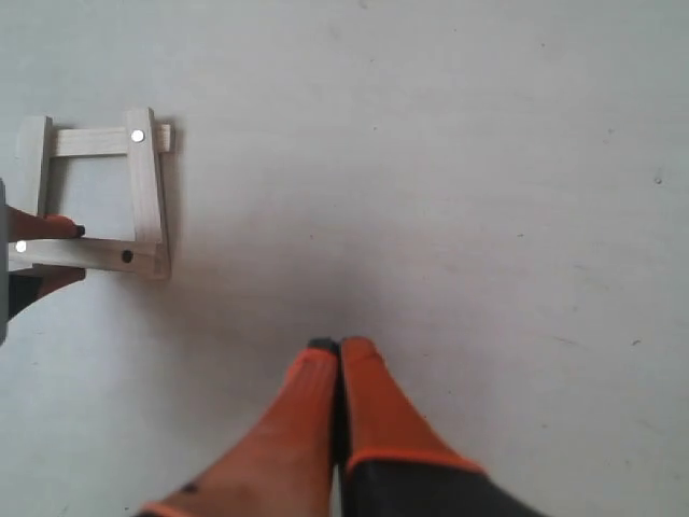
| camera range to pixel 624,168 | 30 cm. |
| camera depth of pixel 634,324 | 29 cm. |
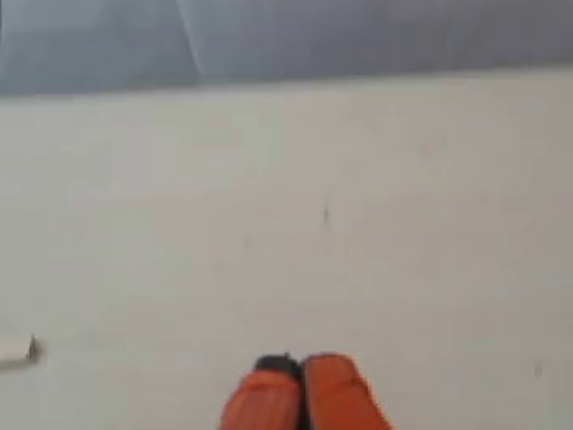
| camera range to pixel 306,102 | 68 cm. |
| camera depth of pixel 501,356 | 44 cm. |
